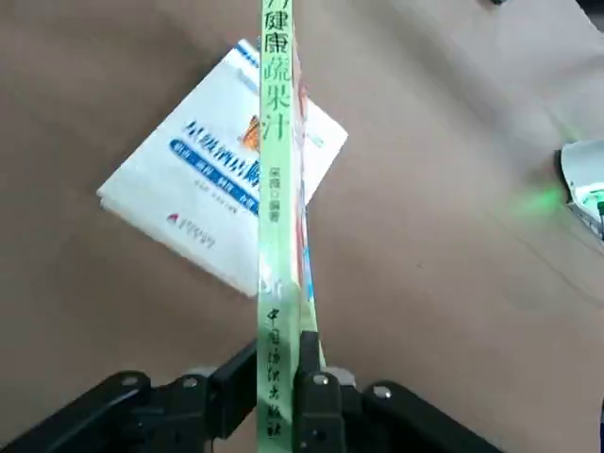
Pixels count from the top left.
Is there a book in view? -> yes
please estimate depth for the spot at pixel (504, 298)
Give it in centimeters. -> 61.8
